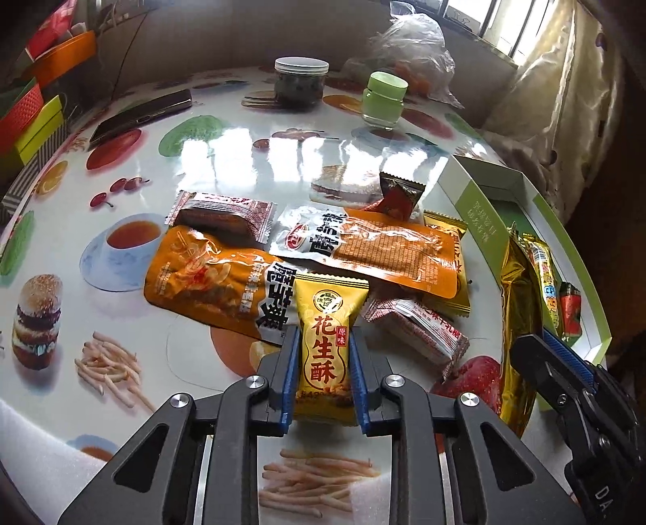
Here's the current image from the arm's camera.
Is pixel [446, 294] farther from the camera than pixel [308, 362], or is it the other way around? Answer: pixel [446, 294]
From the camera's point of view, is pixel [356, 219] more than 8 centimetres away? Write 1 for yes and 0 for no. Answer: 1
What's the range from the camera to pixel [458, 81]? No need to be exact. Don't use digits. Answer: forty-four centimetres
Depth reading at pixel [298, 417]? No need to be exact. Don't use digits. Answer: ten centimetres
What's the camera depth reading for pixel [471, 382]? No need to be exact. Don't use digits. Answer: thirteen centimetres
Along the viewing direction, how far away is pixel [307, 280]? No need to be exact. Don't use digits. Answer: thirteen centimetres
